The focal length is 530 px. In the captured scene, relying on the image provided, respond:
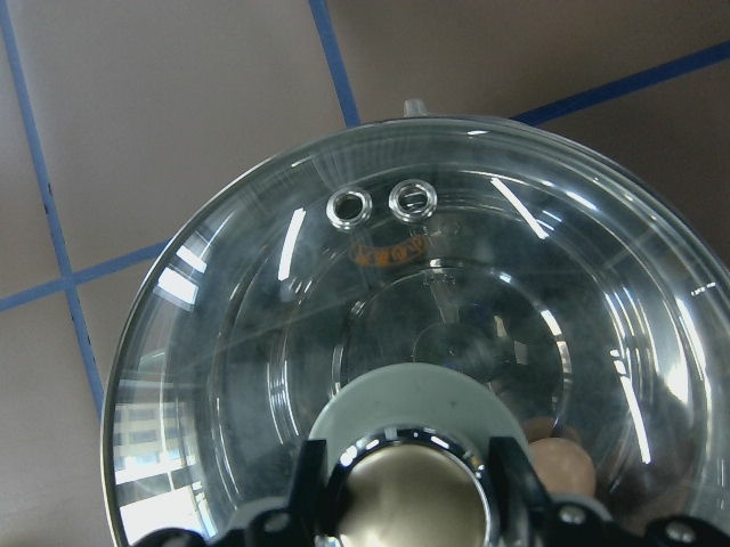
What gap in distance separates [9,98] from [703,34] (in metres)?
0.493

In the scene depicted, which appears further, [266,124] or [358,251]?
[266,124]

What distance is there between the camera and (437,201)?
248 mm

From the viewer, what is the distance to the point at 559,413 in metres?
0.275

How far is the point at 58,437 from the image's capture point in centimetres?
39.7

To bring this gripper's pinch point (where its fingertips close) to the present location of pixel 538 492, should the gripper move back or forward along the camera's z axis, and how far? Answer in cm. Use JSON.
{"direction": "back", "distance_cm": 3.8}

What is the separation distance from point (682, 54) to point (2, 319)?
0.512 meters

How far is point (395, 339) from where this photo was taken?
0.950 ft

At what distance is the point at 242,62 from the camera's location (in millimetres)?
372

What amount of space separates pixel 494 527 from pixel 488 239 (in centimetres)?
15.4

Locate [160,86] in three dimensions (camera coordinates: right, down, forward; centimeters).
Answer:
(-15.5, -13.5, 38.5)

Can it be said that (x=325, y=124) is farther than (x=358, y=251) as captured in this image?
Yes

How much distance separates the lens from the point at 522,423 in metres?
0.282

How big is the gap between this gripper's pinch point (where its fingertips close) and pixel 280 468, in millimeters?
117

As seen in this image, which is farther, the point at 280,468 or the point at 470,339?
the point at 470,339

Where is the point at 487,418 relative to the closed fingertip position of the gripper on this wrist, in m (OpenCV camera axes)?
(0.025, -0.014, 0.003)

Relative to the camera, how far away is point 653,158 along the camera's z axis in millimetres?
317

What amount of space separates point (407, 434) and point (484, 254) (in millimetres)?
141

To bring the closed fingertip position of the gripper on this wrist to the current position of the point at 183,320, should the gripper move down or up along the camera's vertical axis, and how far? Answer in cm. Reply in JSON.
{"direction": "up", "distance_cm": 3.7}

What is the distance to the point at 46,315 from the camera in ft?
1.315

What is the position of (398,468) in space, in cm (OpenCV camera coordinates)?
(0.7, 5.3, 14.0)

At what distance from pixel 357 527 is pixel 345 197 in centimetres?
14.6

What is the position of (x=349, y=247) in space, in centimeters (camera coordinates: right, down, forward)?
(-1.1, -1.1, 26.3)

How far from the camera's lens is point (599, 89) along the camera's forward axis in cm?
32.4

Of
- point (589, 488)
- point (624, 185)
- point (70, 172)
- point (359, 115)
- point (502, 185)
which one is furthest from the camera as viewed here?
point (70, 172)

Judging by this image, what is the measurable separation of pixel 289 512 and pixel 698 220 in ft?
0.989

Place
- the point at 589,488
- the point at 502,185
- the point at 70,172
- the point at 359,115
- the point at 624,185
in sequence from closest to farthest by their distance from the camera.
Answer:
the point at 624,185 < the point at 502,185 < the point at 589,488 < the point at 359,115 < the point at 70,172
